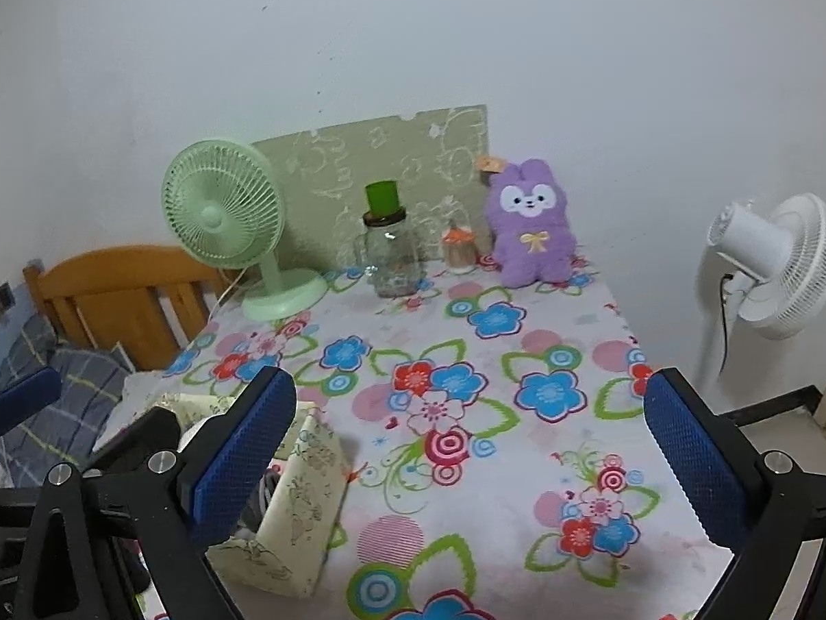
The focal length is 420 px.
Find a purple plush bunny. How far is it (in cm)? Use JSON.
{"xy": [531, 227], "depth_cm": 67.5}
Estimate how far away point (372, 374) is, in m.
0.521
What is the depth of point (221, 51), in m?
0.662
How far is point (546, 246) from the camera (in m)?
0.669
